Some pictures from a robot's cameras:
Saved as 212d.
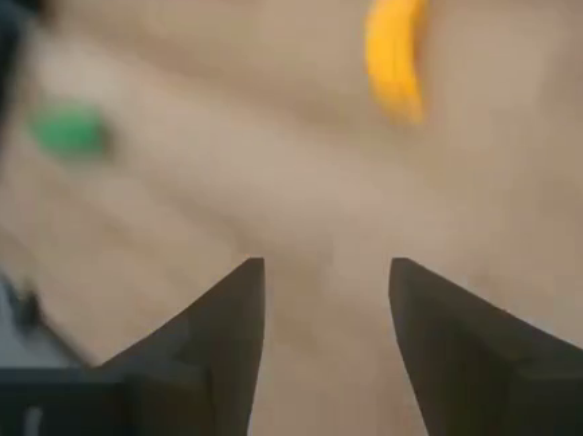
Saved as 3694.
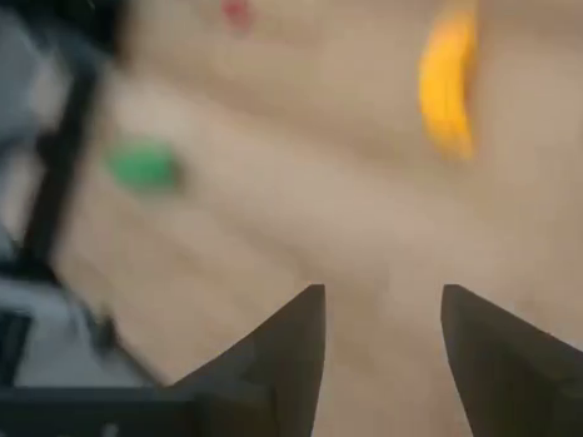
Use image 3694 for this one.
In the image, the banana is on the right.
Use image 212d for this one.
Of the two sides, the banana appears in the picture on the right.
